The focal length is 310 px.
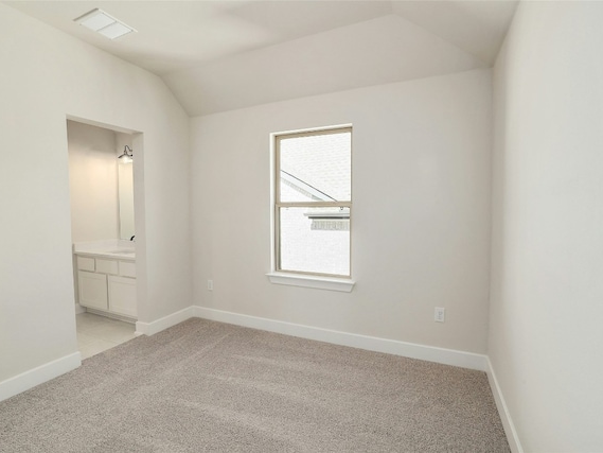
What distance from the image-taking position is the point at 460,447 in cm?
166

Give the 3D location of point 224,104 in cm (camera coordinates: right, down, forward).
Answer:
(-83, -131, 333)

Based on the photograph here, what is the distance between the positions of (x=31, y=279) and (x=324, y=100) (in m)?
2.78

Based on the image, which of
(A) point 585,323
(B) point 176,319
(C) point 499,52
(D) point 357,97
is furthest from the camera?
(B) point 176,319

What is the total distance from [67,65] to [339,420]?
3.29 metres

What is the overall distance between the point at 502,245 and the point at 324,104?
6.27ft

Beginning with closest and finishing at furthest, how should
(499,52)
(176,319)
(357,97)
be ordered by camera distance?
(499,52) < (357,97) < (176,319)

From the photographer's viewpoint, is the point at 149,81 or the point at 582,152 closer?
the point at 582,152

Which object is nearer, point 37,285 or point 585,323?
point 585,323

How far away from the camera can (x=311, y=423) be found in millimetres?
1878

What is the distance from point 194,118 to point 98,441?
310 centimetres

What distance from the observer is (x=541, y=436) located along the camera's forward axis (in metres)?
1.23

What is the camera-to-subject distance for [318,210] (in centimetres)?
311

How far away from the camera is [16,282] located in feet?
7.31

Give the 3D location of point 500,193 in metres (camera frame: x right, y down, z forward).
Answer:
(1.34, -0.22, 2.05)

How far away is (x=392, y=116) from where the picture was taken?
264 cm

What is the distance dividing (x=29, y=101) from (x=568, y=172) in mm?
3206

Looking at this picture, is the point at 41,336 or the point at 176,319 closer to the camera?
the point at 41,336

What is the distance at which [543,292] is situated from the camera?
126 centimetres

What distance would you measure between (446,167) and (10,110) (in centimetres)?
321

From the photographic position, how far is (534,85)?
1.37 meters

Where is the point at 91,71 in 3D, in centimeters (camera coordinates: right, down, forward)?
(-178, -131, 265)

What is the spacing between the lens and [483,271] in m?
2.39
